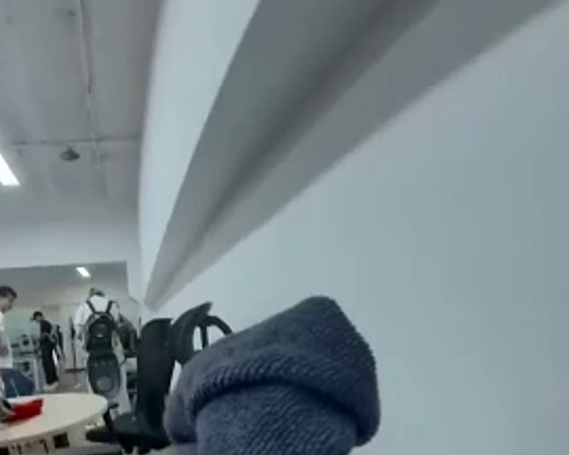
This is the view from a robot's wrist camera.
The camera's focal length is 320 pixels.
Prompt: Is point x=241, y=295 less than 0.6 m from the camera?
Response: No.

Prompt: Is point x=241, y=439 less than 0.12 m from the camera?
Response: Yes.

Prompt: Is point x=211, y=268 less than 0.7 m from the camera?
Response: No.

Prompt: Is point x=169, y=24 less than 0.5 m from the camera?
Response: No.

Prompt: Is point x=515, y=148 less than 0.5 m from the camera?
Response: Yes.

